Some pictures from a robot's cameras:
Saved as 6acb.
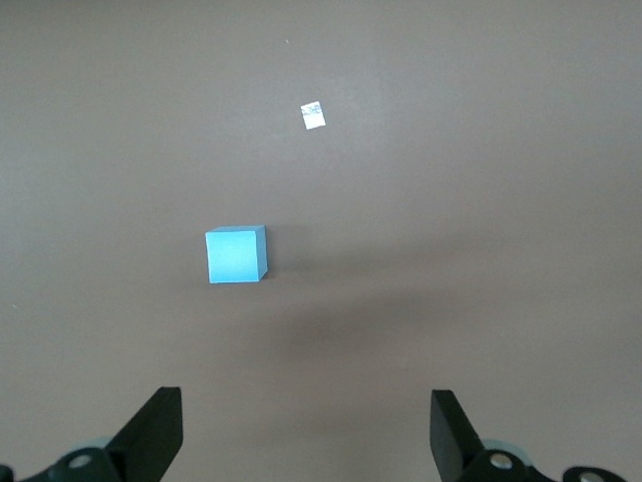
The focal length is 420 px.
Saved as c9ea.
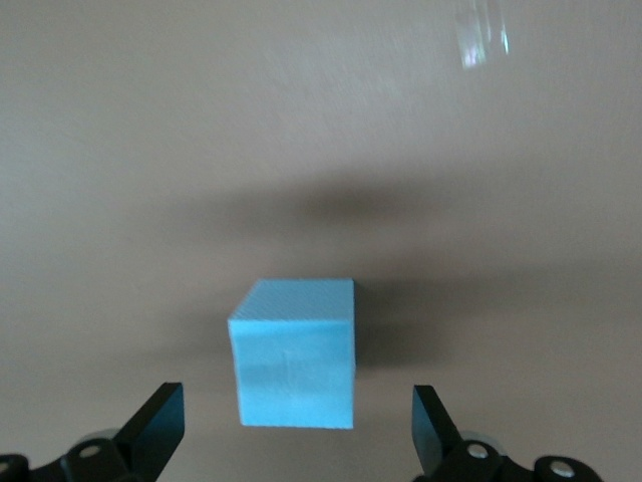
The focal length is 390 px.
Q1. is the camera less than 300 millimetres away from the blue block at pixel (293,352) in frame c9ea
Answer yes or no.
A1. yes

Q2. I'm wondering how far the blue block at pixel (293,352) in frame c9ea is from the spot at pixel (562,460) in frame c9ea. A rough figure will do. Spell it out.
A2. one hundred seventeen millimetres

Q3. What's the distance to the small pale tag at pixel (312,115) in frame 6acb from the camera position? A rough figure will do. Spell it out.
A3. five hundred twenty-three millimetres

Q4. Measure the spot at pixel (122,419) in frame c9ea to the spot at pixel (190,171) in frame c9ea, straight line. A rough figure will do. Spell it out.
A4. one hundred ninety-four millimetres

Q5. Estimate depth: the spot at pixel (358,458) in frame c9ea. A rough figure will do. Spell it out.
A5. two hundred seventy-five millimetres

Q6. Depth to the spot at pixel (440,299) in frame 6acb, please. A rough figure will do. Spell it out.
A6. five hundred fifty-eight millimetres

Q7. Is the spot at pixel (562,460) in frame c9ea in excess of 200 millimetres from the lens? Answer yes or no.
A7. no

